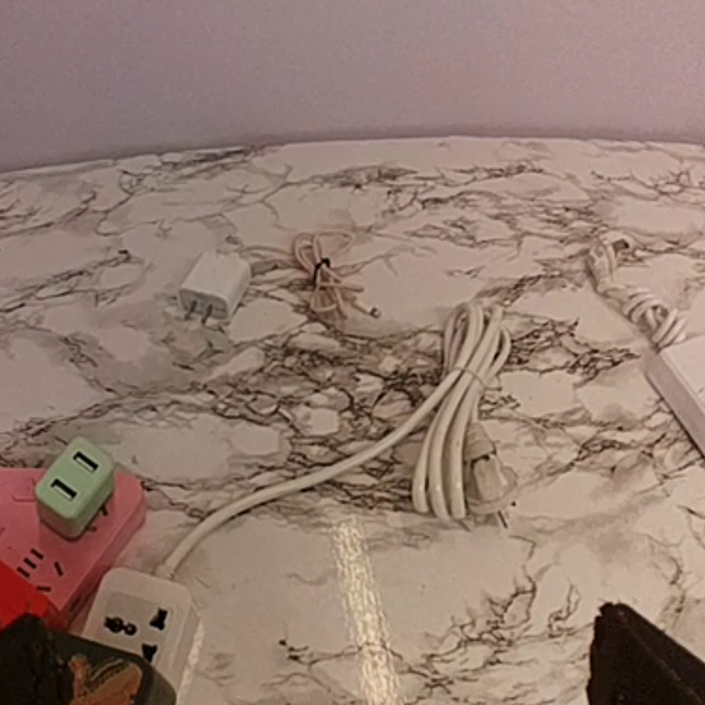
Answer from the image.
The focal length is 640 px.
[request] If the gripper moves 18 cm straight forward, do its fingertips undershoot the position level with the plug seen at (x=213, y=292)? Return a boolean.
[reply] True
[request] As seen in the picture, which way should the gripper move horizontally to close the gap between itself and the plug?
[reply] Left.
